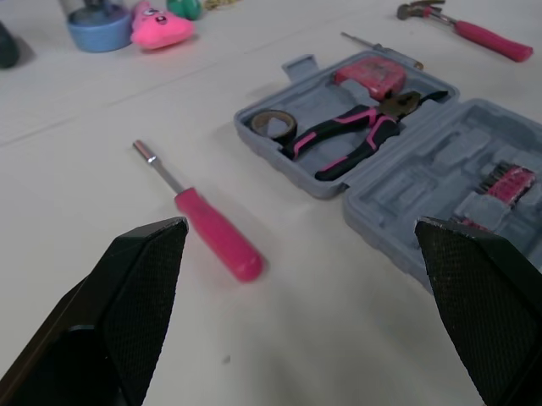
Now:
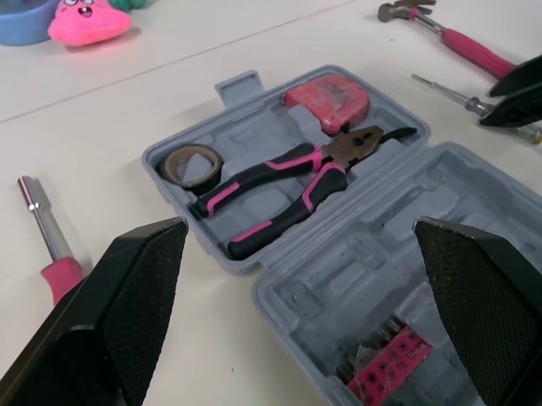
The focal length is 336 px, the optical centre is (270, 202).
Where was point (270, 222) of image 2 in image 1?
[346, 157]
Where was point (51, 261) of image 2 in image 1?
[176, 194]
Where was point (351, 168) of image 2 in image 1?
[400, 120]
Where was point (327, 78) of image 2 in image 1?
[368, 59]
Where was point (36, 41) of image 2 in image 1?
[117, 47]
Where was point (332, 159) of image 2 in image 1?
[384, 114]
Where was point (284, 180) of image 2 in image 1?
[345, 134]
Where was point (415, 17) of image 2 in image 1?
[429, 14]
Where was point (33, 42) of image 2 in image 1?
[113, 49]
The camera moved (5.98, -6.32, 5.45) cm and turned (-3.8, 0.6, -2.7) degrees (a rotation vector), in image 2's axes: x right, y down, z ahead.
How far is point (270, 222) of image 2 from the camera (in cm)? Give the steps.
Match in image 1: (346, 157)
Lens distortion: small
Corrected for the turn = (346, 157) rotated by (3.8, -0.6, 2.7) degrees = (346, 138)
Shift in y = 138 − 222 = -84 px
Pixels from centre = 138 − 202 = -64 px
Depth = (focal length × move down − pixels from centre × move ahead) ÷ shift = (336 × (-6.32) − (-64) × 5.45) ÷ (-84) = (-2123.52 − (-348.8)) ÷ (-84) = -1774.72 ÷ (-84) = 21.1 cm
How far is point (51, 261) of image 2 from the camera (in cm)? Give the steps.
Match in image 1: (176, 194)
Lens distortion: small
Corrected for the turn = (176, 194) rotated by (3.8, -0.6, 2.7) degrees = (173, 167)
Shift in x = 173 − 51 = 122 px
Pixels from centre = 173 − 270 = -97 px
Depth = (focal length × move right − pixels from centre × move ahead) ÷ shift = (336 × 5.98 − (-97) × 5.45) ÷ 122 = (2009.28 − (-528.65)) ÷ 122 = 2537.93 ÷ 122 = 20.8 cm
